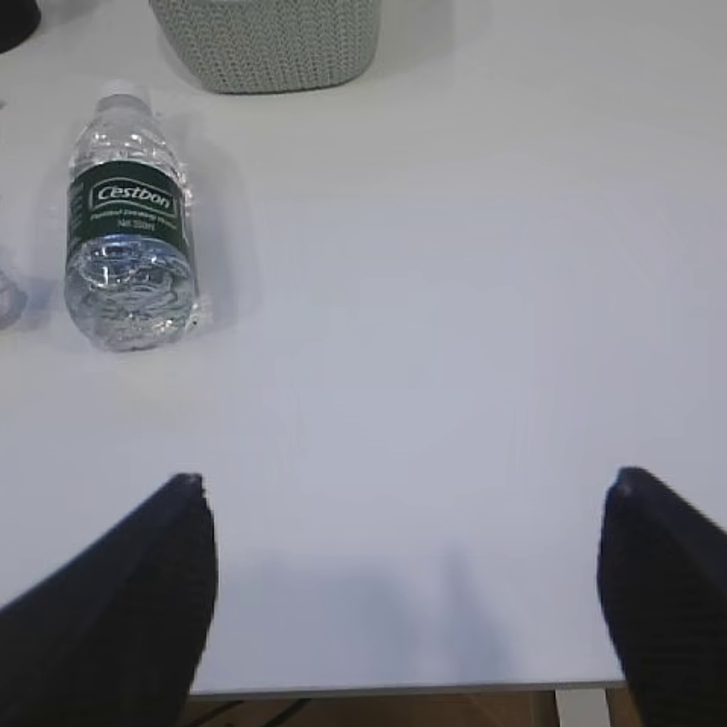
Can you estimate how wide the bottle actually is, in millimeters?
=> 66
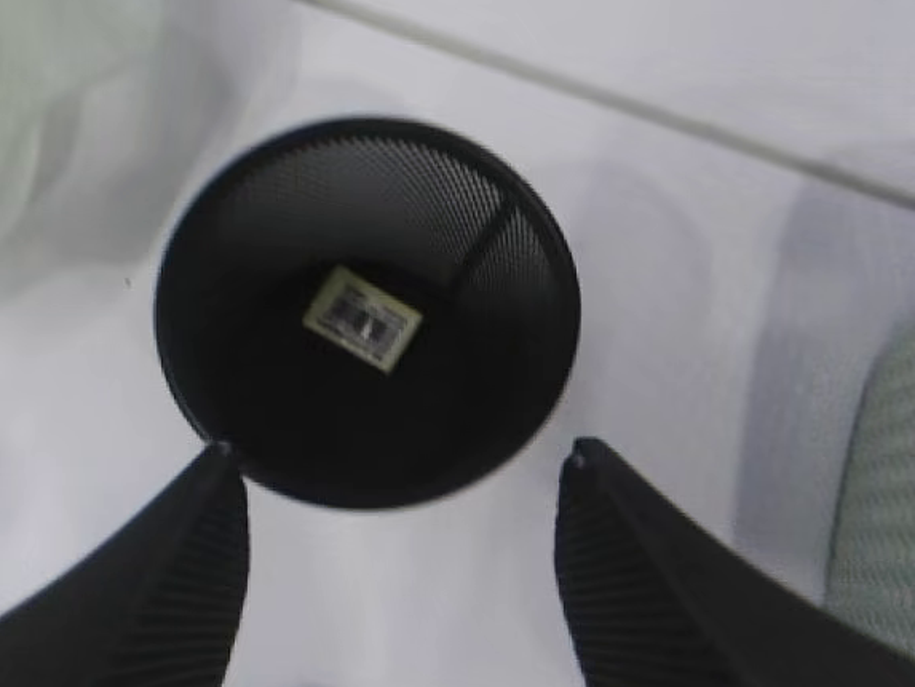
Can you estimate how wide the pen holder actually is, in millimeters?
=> 81
